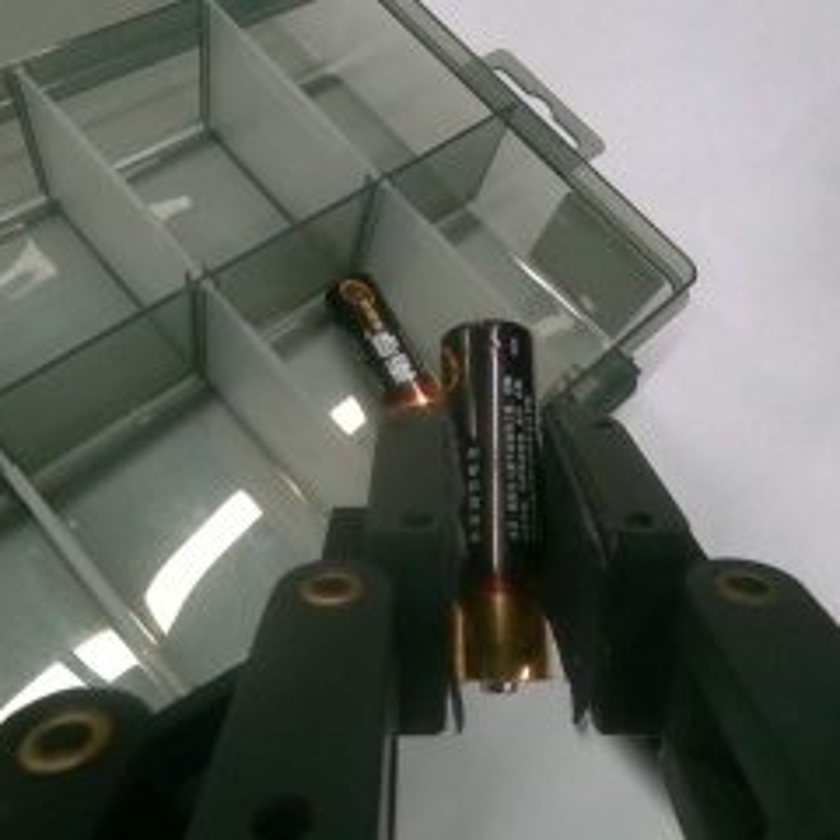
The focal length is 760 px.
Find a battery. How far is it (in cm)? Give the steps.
Location: (488, 344)
Edges: (485, 324), (504, 691)
Size in pixels = √((504 − 485)² + (691 − 324)²) = 367 px
Physical size ≈ 4.4 cm
Depth = focal length × physical size / size in pixels = 760 × 4.4 / 367 = 9.1 cm
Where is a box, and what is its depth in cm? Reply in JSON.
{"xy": [29, 397], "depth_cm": 13.7}
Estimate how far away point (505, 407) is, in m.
0.091
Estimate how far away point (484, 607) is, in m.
0.090
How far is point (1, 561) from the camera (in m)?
0.156
